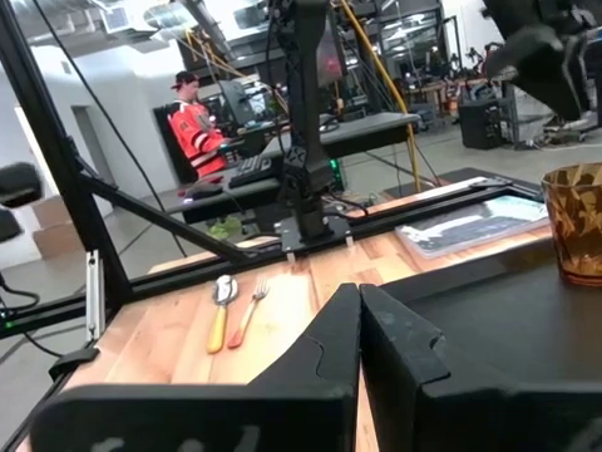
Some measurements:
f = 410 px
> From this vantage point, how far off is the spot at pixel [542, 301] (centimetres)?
Around 41.6cm.
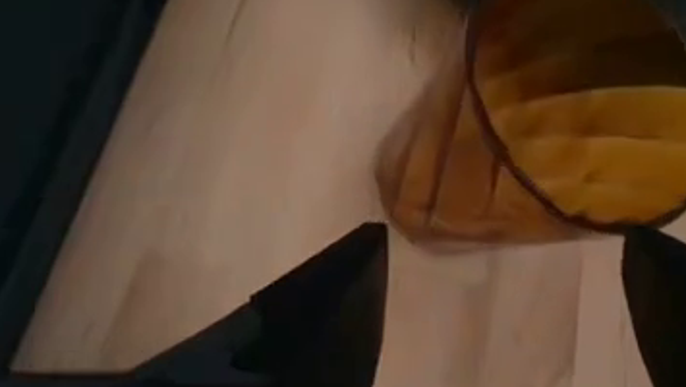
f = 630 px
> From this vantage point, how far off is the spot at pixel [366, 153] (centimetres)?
Around 27.1cm.
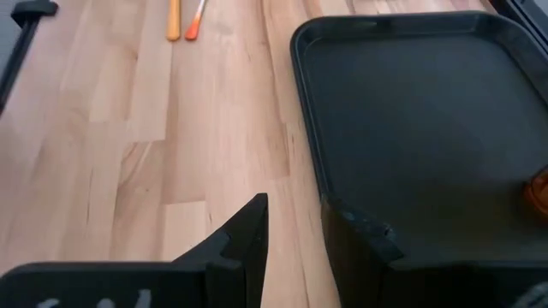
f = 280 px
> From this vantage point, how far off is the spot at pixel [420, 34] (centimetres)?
Around 42.9cm.
